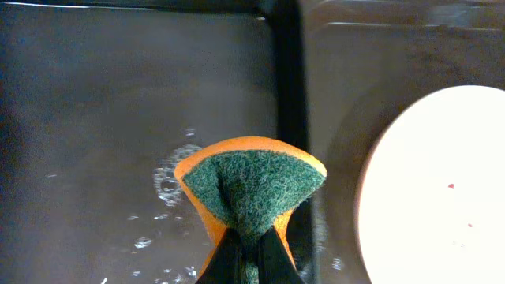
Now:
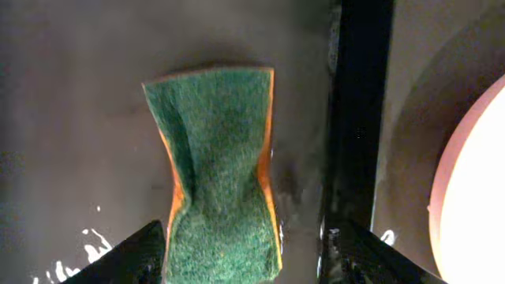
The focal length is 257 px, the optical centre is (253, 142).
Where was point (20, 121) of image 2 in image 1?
[28, 204]
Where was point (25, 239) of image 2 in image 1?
out of view
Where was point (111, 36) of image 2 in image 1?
[109, 130]
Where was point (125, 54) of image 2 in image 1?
[120, 142]
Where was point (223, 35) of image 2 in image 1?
[196, 123]
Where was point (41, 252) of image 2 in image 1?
out of view
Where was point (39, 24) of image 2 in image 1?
[50, 125]
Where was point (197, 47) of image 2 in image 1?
[177, 133]
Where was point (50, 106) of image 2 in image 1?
[56, 188]
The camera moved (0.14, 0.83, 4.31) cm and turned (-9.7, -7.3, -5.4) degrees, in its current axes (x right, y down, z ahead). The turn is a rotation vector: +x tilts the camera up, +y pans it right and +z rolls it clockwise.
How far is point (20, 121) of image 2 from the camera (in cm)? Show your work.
Same point in image 1: (28, 204)
Lens distortion: small
Without the rotation = (28, 204) rotated by (9.7, 7.3, 5.4) degrees = (81, 138)
Parallax in x = 81 - 20 = 61 px
Pixels from centre = 81 - 253 = -172 px
Depth = (focal length × move right - pixels from centre × move ahead) / parallax = (257 × 0.14 - (-172) × 4.31) / 61 = (35.98 - (-741.32)) / 61 = 777.3 / 61 = 12.7 cm
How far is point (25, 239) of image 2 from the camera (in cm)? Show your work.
Same point in image 1: out of view, so can't triangulate
Depth by eye ≈ 13.4 cm
